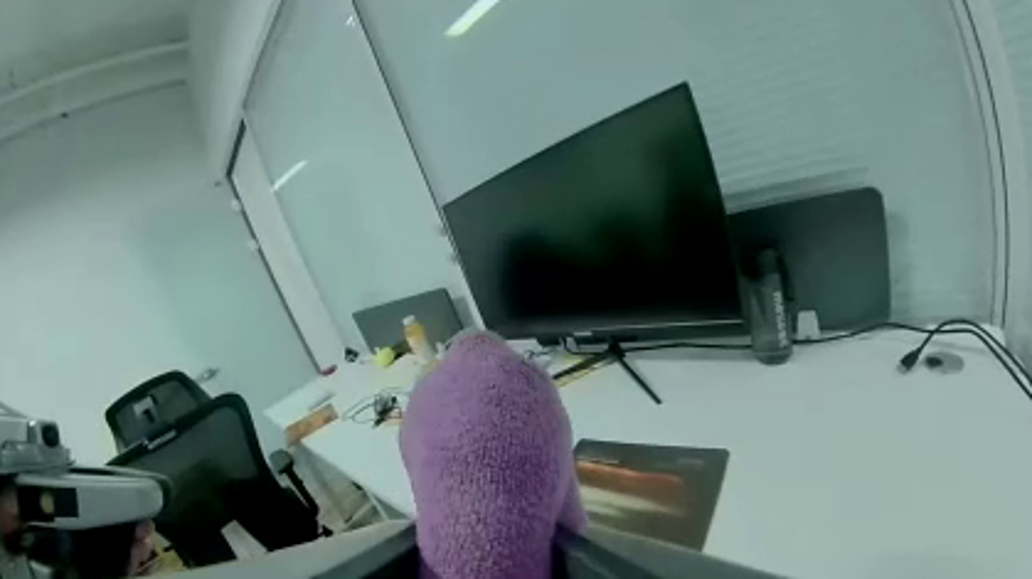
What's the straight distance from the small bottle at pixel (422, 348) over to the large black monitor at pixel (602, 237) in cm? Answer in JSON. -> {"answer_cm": 80.6}
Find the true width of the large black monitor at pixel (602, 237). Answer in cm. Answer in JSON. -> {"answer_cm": 35.9}
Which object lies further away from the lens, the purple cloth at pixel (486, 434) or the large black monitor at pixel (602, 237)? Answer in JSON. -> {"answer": "large black monitor"}
